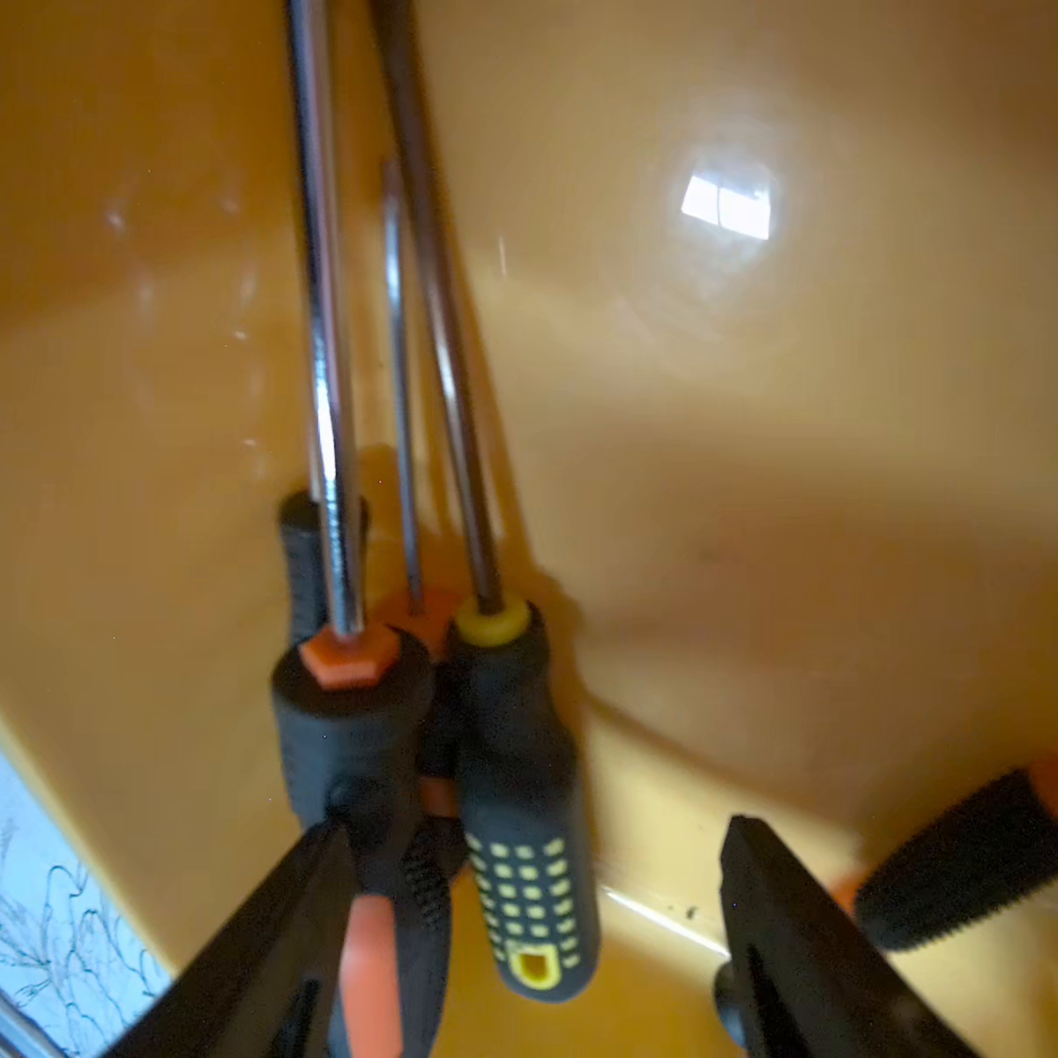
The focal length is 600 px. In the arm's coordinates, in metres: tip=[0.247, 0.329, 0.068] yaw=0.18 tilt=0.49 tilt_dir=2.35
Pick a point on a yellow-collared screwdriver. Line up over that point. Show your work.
Yellow-collared screwdriver: at (517, 779)
Spot straight below the gripper: (559, 813)
Offset right in the picture ~ -0.007 m
Offset up in the picture ~ 0.006 m
Picture right, in the arm's axes = (cos(yaw), sin(yaw)) = (cos(0.18), sin(0.18)) = (0.984, 0.179)
Picture up, in the arm's axes = (-sin(yaw), cos(yaw)) = (-0.179, 0.984)
Move = offset right * picture right + offset up * picture up = -0.007 * (0.984, 0.179) + 0.006 * (-0.179, 0.984) = (-0.008, 0.005) m
Goal = tip + move = (0.247, 0.329) + (-0.008, 0.005) = (0.239, 0.334) m
Length of the move = sqrt((-0.008)**2 + 0.005**2) = 0.009 m
Lined up before moving (within 0.02 m)? 0.009 < 0.02, so yes
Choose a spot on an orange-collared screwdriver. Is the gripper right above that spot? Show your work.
Orange-collared screwdriver: at (352, 723)
Spot straight below the gripper: (559, 813)
Offset right in the picture ~ -0.026 m
Offset up in the picture ~ 0.022 m
Picture right, in the arm's axes = (cos(yaw), sin(yaw)) = (cos(0.18), sin(0.18)) = (0.984, 0.179)
Picture up, in the arm's axes = (-sin(yaw), cos(yaw)) = (-0.179, 0.984)
Move = offset right * picture right + offset up * picture up = -0.026 * (0.984, 0.179) + 0.022 * (-0.179, 0.984) = (-0.030, 0.017) m
Goal = tip + move = (0.247, 0.329) + (-0.030, 0.017) = (0.217, 0.346) m
Length of the move = sqrt((-0.030)**2 + 0.017**2) = 0.034 m
Lined up (within 0.02 m)? 0.034 >= 0.02, so no
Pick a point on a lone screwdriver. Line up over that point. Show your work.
Lone screwdriver: at (984, 853)
Spot straight below the gripper: (559, 813)
Offset right in the picture ~ 0.069 m
Offset up in the picture ~ 0.001 m
Picture right, in the arm's axes = (cos(yaw), sin(yaw)) = (cos(0.18), sin(0.18)) = (0.984, 0.179)
Picture up, in the arm's axes = (-sin(yaw), cos(yaw)) = (-0.179, 0.984)
Move = offset right * picture right + offset up * picture up = 0.069 * (0.984, 0.179) + 0.001 * (-0.179, 0.984) = (0.068, 0.013) m
Goal = tip + move = (0.247, 0.329) + (0.068, 0.013) = (0.315, 0.342) m
Length of the move = sqrt(0.068**2 + 0.013**2) = 0.069 m
Lined up before moving (within 0.02 m)? 0.069 >= 0.02, so no
